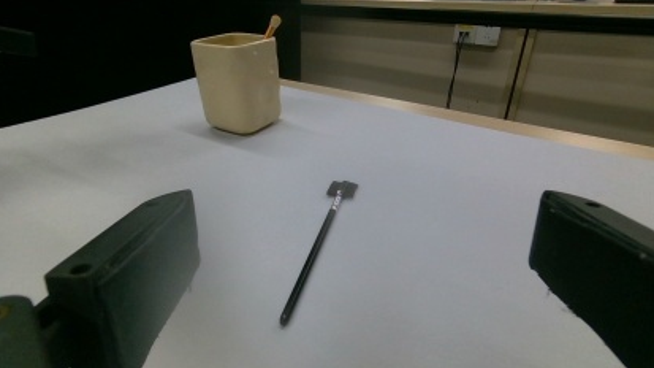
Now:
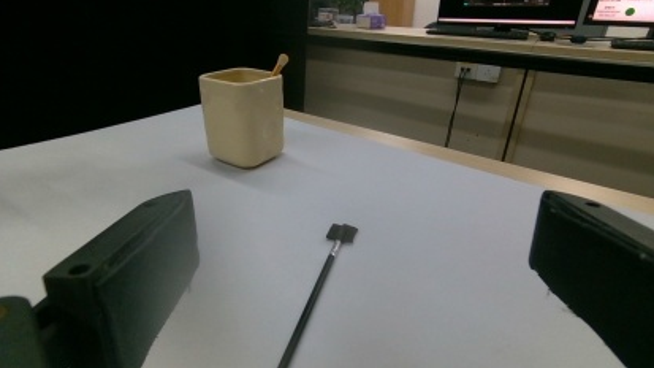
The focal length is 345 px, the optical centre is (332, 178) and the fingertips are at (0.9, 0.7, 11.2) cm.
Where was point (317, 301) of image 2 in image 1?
[318, 254]
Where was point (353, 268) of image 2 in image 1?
[354, 221]
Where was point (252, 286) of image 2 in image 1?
[254, 241]
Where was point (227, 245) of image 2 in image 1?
[227, 206]
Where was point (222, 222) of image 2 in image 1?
[222, 186]
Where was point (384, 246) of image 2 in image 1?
[384, 199]
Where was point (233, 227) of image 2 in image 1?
[233, 190]
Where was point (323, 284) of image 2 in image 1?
[325, 237]
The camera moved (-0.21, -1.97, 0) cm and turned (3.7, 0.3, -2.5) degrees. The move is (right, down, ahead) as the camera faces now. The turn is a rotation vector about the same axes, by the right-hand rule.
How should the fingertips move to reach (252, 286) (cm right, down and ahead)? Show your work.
Match in image 1: (254, 241)
Lens distortion: small
Without the rotation = (254, 241) rotated by (-3.7, -0.3, 2.5) degrees = (248, 261)
Parallax in y = 261 - 286 = -25 px
Pixels from centre = 261 - 178 = 83 px
Depth = (focal length · move down - pixels from centre · move ahead) / parallax = (345 · (-1.97) - 83 · 0) / (-25) = (-679.65 - 0) / (-25) = -679.65 / (-25) = 27.2 cm
Right of the camera = (x - centre x) · depth / focal length = (252 - 332) · 27.2 / 345 = -6.3 cm
Down from the camera = (y - centre y) · depth / focal length = (286 - 178) · 27.2 / 345 = 8.5 cm
Offset = (right, down, depth) - fingertips = (-6.3, 8.5, 27.2) - (0.9, 0.7, 11.2) = (-7.2, 7.8, 16.0) cm
Would closing now pinch that exact spot? no
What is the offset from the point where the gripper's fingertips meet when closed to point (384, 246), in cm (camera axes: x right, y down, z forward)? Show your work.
Match in image 1: (384, 199)
Lens distortion: small
Without the rotation = (384, 199) rotated by (-3.7, -0.3, 2.5) degrees = (381, 224)
Parallax in y = 224 - 246 = -22 px
Pixels from centre = 224 - 178 = 46 px
Depth = (focal length · move down - pixels from centre · move ahead) / parallax = (345 · (-1.97) - 46 · 0) / (-22) = (-679.65 - 0) / (-22) = -679.65 / (-22) = 30.9 cm
Right of the camera = (x - centre x) · depth / focal length = (384 - 332) · 30.9 / 345 = 4.7 cm
Down from the camera = (y - centre y) · depth / focal length = (246 - 178) · 30.9 / 345 = 6.1 cm
Offset = (right, down, depth) - fingertips = (4.7, 6.1, 30.9) - (0.9, 0.7, 11.2) = (3.8, 5.4, 19.7) cm
Would closing now pinch that exact spot? no
